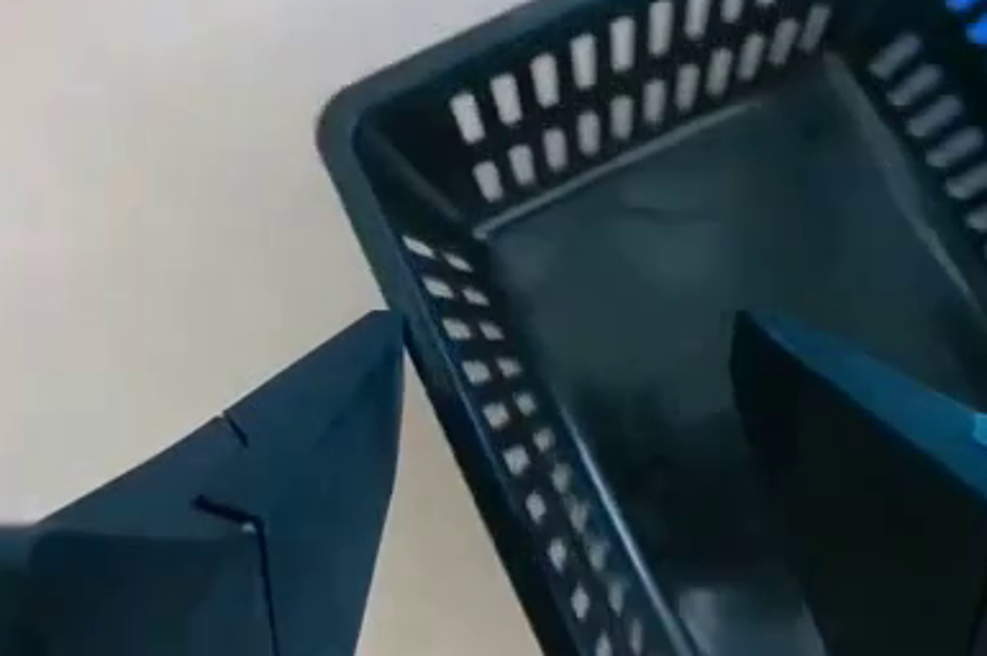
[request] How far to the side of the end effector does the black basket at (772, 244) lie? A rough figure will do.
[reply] Laterally, the black basket at (772, 244) lies away from the gripper tips by 4 centimeters to the right.
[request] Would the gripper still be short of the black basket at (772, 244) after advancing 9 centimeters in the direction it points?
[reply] nope
